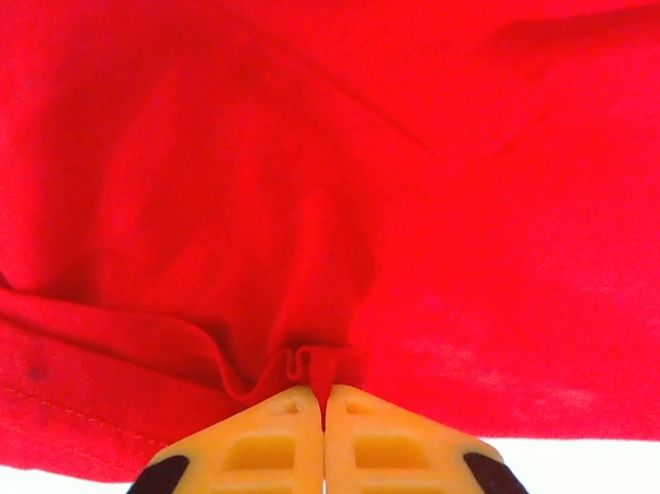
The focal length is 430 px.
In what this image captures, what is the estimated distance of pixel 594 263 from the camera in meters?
0.117

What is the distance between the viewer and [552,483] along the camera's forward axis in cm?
15.0

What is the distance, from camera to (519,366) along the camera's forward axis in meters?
0.123

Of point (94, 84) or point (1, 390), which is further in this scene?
point (1, 390)

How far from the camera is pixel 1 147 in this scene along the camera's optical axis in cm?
9.8

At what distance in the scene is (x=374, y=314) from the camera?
11.6 centimetres

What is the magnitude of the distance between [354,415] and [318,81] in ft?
0.239

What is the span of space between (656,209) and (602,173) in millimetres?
19

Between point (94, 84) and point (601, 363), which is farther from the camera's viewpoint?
point (601, 363)

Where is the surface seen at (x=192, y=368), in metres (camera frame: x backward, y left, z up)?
(-0.123, 0.040, -0.035)

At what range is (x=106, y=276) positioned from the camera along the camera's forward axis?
114 millimetres

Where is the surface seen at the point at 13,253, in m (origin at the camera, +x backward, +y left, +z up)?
(-0.107, 0.081, -0.002)

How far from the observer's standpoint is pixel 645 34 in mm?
95

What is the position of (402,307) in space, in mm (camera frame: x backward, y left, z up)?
(-116, -20, -16)

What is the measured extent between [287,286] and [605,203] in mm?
85

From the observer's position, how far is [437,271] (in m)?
0.115

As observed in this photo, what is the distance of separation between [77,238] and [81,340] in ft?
0.100

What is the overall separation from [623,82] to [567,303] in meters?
0.058

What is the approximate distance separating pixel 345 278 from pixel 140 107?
6.6cm

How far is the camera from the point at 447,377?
124 mm

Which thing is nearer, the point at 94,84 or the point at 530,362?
the point at 94,84
